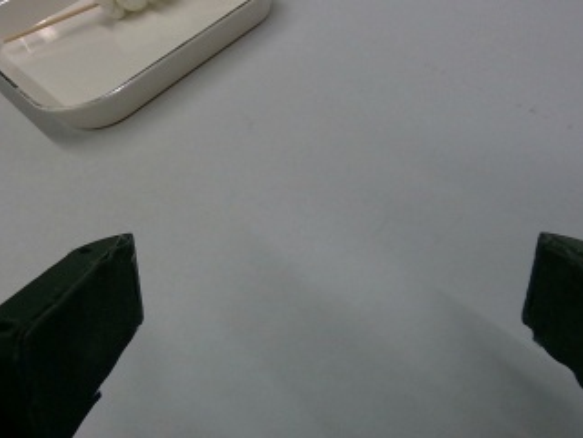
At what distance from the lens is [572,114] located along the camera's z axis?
0.505 ft

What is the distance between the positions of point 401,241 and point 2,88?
23.9 cm

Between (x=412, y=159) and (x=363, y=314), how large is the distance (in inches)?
2.59

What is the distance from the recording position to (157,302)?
13.3cm

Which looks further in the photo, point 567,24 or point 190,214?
point 567,24

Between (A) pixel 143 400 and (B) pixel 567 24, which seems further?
(B) pixel 567 24

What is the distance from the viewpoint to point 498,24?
193 mm

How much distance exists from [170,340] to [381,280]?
0.228 feet

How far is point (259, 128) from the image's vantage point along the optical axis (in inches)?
6.90

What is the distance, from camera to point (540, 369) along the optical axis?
0.344 ft

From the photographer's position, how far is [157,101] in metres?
0.198

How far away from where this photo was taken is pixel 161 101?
0.198 metres

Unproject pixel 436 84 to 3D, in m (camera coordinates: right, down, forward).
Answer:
(0.064, -0.060, 0.175)

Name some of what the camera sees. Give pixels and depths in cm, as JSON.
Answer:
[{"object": "dish", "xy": [137, 95], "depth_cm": 18.8}]

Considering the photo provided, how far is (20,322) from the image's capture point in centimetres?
5.5

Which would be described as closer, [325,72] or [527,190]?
[527,190]

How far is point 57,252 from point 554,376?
169 mm

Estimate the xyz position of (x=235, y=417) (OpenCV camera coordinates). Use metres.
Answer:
(-0.015, 0.055, 0.109)
